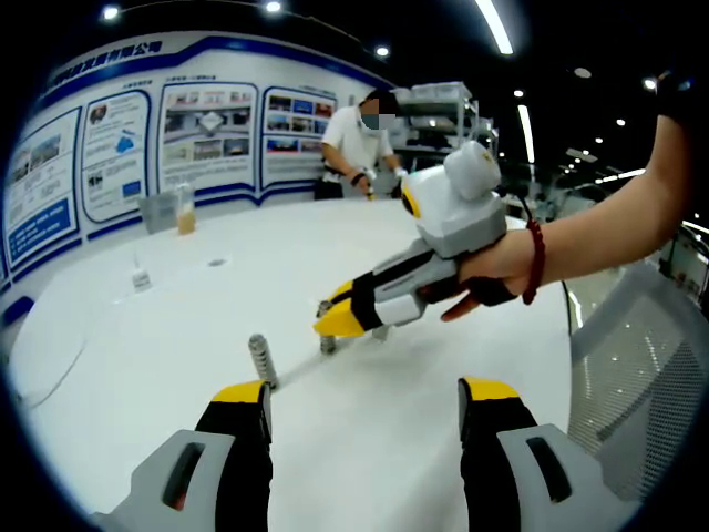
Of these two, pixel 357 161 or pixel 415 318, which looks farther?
pixel 357 161

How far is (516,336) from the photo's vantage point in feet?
0.821

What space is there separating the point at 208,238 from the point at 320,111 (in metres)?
2.381

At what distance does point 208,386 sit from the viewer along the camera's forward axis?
0.548 ft

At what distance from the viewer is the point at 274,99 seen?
176.6cm

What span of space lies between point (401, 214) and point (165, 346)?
0.938 m

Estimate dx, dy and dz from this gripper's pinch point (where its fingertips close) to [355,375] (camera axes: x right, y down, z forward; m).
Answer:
(-0.008, 0.038, 0.089)

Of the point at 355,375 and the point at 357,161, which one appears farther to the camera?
the point at 357,161

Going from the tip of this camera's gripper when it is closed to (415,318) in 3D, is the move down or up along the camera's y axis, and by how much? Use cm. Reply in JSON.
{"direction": "up", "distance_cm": 2.4}

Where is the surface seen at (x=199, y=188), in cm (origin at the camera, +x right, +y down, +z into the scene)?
(-140.8, -72.5, 162.1)

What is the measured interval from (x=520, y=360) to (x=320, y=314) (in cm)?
22.8

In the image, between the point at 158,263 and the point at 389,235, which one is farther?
the point at 389,235

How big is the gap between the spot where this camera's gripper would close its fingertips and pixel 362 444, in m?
0.072

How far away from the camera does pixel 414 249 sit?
0.711 ft

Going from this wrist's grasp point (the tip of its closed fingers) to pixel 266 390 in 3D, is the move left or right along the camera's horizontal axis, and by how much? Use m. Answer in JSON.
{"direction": "left", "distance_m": 0.048}

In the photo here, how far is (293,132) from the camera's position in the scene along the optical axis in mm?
2093

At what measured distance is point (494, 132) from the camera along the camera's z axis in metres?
2.738

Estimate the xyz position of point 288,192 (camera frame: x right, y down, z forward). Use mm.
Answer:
(-772, -854, 2350)

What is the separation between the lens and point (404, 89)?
2096mm

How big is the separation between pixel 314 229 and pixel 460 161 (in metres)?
0.582

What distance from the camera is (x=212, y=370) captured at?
0.607 ft

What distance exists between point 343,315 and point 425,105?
2726 millimetres

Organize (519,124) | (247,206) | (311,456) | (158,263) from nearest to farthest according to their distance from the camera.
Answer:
(311,456) → (158,263) → (247,206) → (519,124)

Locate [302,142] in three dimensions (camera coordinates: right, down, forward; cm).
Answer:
(-62.4, -140.6, 223.1)

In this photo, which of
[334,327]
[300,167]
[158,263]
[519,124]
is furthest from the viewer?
[519,124]

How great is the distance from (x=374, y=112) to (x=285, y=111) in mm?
1282

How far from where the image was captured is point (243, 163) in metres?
1.847
